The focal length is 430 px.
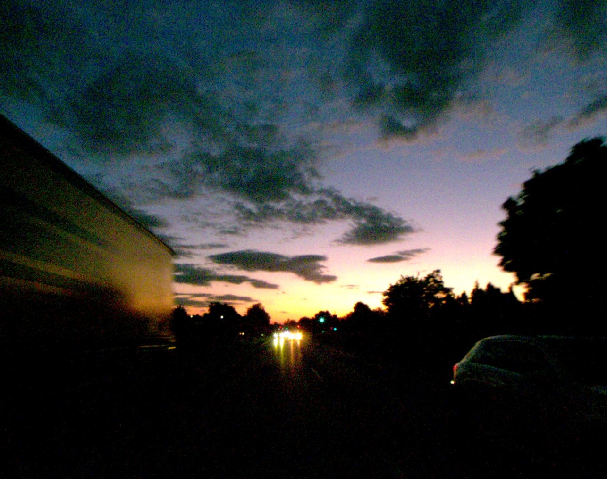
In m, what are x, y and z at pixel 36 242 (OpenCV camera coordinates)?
(-3.39, 0.03, 5.41)

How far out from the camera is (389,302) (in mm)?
76153

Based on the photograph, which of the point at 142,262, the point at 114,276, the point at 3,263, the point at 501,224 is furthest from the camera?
the point at 501,224

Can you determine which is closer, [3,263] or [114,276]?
[3,263]

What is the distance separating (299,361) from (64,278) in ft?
54.7

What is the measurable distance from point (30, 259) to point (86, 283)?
1.53m

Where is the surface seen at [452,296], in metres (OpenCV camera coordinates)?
(21.65, 8.34, 63.42)

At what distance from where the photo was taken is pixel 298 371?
53.7 feet

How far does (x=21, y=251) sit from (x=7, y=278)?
1.59 feet

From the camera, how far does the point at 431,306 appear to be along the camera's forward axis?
58.4 meters

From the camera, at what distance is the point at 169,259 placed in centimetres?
1182

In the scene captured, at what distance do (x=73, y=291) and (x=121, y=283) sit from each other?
2.03 meters

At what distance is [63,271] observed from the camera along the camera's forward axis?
6.03 m

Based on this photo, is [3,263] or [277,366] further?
[277,366]

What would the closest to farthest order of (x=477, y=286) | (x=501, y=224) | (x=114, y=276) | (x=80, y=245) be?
(x=80, y=245) → (x=114, y=276) → (x=501, y=224) → (x=477, y=286)

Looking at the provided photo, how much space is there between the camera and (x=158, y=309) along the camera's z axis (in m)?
10.6

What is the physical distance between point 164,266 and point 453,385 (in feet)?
26.5

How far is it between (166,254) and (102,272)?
13.9ft

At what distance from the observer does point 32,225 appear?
17.6 ft

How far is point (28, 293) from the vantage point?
510cm

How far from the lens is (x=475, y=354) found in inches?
234

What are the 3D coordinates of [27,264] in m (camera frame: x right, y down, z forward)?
(-3.38, 0.29, 5.15)

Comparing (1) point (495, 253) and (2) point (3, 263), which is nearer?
(2) point (3, 263)
